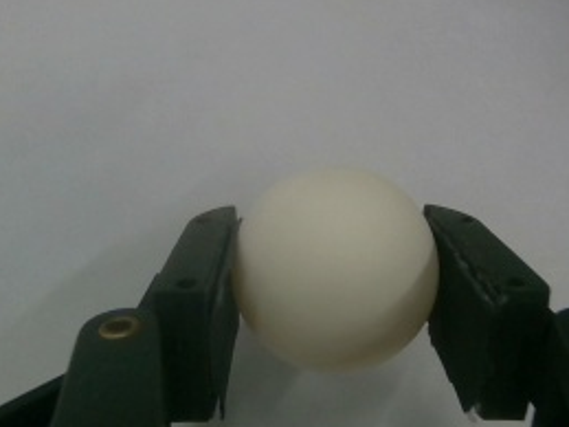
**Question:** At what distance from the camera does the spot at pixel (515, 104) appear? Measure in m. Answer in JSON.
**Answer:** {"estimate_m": 0.185}

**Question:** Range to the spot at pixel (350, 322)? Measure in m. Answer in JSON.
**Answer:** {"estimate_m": 0.068}

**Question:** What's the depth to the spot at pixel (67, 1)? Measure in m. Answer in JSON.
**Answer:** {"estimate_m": 0.167}

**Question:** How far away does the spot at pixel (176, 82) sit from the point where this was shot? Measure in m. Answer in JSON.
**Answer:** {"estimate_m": 0.157}

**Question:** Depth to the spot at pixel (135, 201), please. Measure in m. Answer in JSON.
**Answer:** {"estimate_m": 0.133}

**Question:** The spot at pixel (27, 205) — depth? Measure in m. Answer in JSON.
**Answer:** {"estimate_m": 0.126}

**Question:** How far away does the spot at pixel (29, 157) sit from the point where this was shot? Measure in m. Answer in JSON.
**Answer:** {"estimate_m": 0.133}

